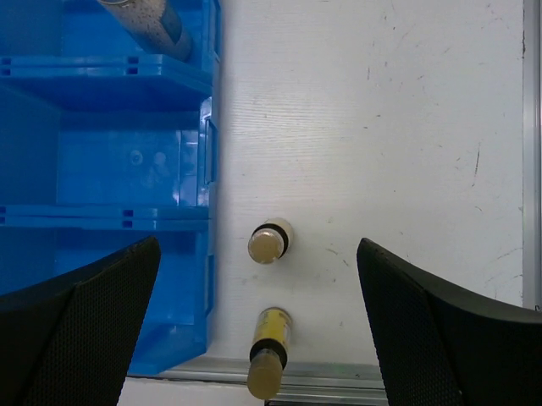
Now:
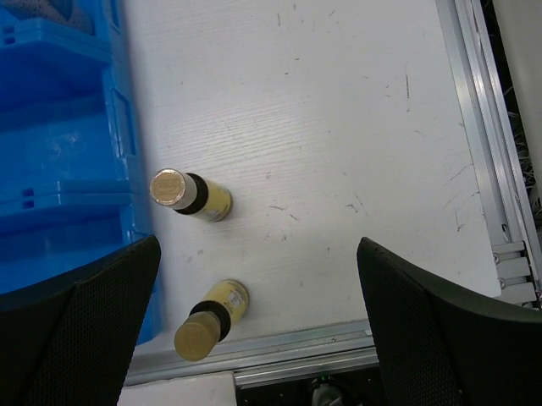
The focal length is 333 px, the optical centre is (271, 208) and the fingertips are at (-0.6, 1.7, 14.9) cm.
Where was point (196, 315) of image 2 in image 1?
[266, 357]
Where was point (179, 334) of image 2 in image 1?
[253, 374]
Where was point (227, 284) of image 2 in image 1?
[279, 316]
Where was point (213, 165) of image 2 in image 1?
[281, 200]
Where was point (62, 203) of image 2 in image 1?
[156, 229]
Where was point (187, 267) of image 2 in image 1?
[241, 289]
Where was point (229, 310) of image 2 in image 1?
[286, 350]
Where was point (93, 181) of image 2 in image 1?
[182, 209]
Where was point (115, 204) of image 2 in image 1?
[195, 229]
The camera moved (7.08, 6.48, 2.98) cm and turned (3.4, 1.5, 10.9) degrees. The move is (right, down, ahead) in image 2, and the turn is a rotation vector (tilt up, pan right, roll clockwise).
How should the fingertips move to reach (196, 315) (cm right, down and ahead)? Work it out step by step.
Match in image 1: (266, 357)
Lens distortion: small
With the camera's turn undone = (266, 357) rotated by (-3.4, -1.5, -10.9) degrees = (288, 380)
Parallax in x = 288 − 196 = 92 px
Pixels from centre = 288 − 271 = 17 px
Depth = (focal length × move right − pixels from centre × move ahead) ÷ parallax = (333 × 7.08 − 17 × 2.98) ÷ 92 = (2357.64 − 50.66) ÷ 92 = 2306.98 ÷ 92 = 25.1 cm
Right of the camera = (x − centre x) × depth ÷ focal length = (196 − 271) × 25.1 ÷ 333 = -5.7 cm
Down from the camera = (y − centre y) × depth ÷ focal length = (315 − 208) × 25.1 ÷ 333 = 8.1 cm
Offset = (right, down, depth) − fingertips = (-5.7, 8.1, 25.1) − (-0.6, 1.7, 14.9) = (-5.1, 6.4, 10.2) cm
Between the fingers? no
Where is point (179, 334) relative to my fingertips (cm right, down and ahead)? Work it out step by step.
Match in image 1: (253, 374)
Lens distortion: small
With the camera's turn undone = (253, 374) rotated by (-3.4, -1.5, -10.9) degrees = (278, 401)
Parallax in x = 278 − 179 = 99 px
Pixels from centre = 278 − 271 = 7 px
Depth = (focal length × move right − pixels from centre × move ahead) ÷ parallax = (333 × 7.08 − 7 × 2.98) ÷ 99 = (2357.64 − 20.86) ÷ 99 = 2336.78 ÷ 99 = 23.6 cm
Right of the camera = (x − centre x) × depth ÷ focal length = (179 − 271) × 23.6 ÷ 333 = -6.5 cm
Down from the camera = (y − centre y) × depth ÷ focal length = (334 − 208) × 23.6 ÷ 333 = 8.9 cm
Offset = (right, down, depth) − fingertips = (-6.5, 8.9, 23.6) − (-0.6, 1.7, 14.9) = (-5.9, 7.2, 8.7) cm
Between the fingers? no
